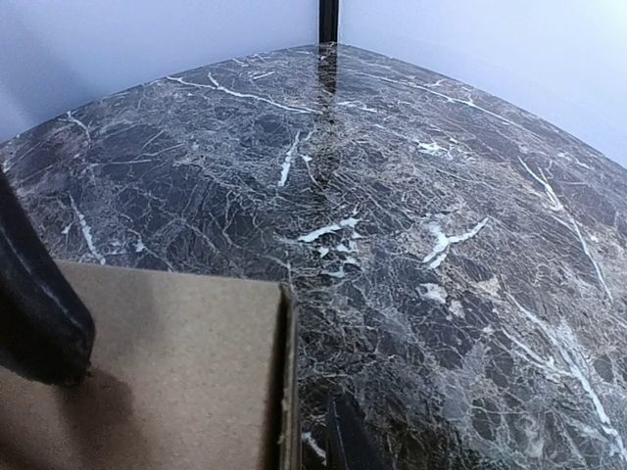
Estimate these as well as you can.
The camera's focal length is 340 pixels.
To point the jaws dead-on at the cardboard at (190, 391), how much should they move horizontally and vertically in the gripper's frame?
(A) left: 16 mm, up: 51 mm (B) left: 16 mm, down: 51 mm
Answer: A
